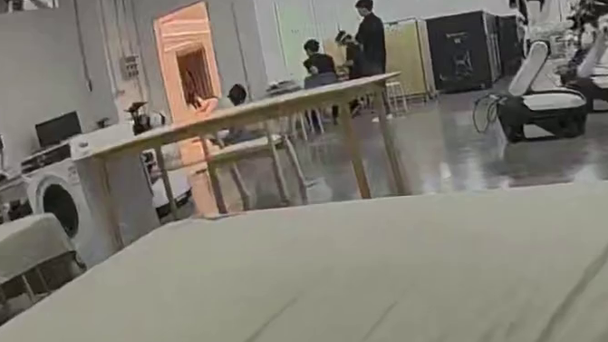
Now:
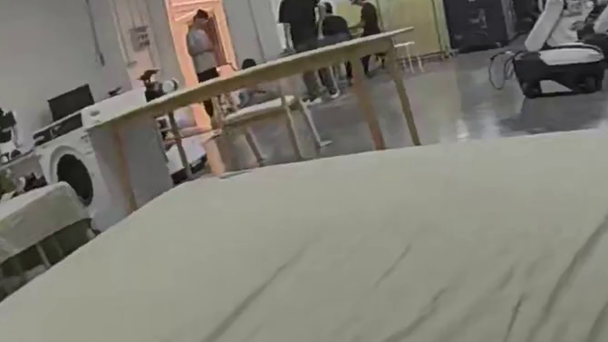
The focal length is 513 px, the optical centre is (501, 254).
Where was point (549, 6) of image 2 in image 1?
[533, 52]
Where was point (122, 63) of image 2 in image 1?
[111, 92]
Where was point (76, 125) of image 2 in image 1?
[64, 155]
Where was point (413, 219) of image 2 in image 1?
[399, 274]
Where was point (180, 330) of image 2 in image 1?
out of view
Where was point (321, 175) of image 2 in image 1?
[308, 222]
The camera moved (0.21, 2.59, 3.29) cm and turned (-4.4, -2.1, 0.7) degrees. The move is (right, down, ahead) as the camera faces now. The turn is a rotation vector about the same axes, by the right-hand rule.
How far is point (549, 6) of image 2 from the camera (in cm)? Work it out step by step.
Same point in image 1: (533, 52)
Lens distortion: too large to triangulate
Depth by eye ≈ 364.3 cm
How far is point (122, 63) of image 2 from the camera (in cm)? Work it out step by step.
Same point in image 1: (111, 92)
Lens distortion: too large to triangulate
Depth by eye ≈ 598.9 cm
